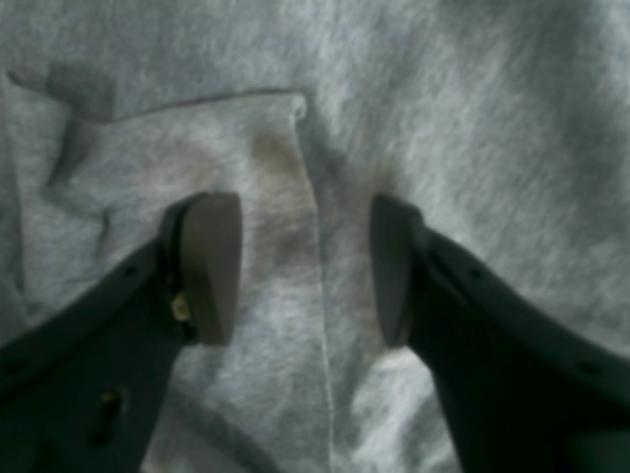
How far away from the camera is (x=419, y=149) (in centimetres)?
13.8

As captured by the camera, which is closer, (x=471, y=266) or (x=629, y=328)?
(x=471, y=266)

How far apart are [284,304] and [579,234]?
11.7 cm

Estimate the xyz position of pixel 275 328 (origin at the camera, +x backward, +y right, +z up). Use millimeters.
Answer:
(-162, -18, -41)

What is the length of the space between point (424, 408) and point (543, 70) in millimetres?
136

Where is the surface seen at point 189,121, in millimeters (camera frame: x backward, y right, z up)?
(-154, -54, 50)

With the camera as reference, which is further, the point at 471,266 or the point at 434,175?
the point at 434,175

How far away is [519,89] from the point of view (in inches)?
5.10

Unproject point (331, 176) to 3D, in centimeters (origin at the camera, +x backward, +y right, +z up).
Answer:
(-14.6, 0.7, 2.4)

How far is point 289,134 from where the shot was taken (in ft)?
0.480

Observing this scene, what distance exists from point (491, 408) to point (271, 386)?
11.9 centimetres

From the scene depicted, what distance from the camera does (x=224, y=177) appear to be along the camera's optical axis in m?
0.155

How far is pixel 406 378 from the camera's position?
0.496 ft

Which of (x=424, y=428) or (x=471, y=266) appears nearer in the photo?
(x=471, y=266)

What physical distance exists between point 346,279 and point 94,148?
12.8cm

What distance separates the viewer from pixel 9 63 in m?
0.169

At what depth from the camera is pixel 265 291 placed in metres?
0.160

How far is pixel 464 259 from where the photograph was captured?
0.271 ft

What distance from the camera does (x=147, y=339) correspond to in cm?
7.8

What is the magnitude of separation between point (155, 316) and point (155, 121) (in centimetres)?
10.8

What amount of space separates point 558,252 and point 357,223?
0.245ft
